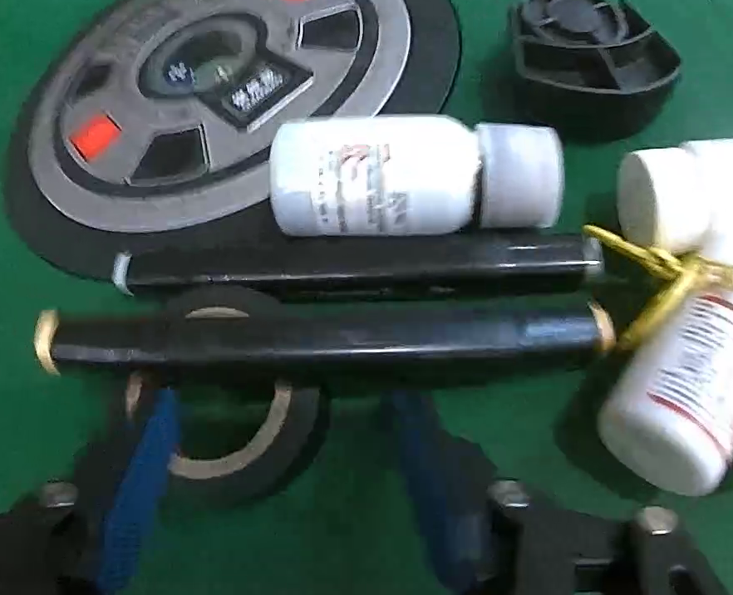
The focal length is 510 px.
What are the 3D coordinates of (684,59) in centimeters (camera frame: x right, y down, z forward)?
(13.9, -9.4, 16.9)

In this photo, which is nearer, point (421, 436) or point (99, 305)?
point (421, 436)

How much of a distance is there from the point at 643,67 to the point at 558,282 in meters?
0.08

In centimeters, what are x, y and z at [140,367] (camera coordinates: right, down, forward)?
(-5.4, 1.8, 11.5)

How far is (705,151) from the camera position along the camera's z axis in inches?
4.48

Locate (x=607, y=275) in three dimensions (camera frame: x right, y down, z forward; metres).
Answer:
(0.072, -0.005, 0.140)

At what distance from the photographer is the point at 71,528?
63mm

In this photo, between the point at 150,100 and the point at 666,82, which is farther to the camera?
the point at 150,100

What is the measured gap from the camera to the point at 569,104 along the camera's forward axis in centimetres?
14.5

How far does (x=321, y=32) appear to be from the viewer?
0.655ft

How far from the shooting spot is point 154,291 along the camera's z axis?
0.15 metres

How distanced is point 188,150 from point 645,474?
18.5 centimetres

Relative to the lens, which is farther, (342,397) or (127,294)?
(127,294)

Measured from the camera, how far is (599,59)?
0.452 feet

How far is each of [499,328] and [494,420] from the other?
29 mm

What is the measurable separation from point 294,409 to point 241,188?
0.09 meters

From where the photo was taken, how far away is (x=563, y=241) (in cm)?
12.7

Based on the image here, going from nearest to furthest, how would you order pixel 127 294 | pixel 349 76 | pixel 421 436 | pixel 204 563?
pixel 421 436, pixel 204 563, pixel 127 294, pixel 349 76

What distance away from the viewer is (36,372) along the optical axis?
15.2 cm

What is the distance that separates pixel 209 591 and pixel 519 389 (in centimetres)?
9.8

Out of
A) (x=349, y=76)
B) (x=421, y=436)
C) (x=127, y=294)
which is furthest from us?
(x=349, y=76)

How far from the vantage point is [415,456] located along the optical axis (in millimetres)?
96

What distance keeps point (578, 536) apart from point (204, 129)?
0.18m
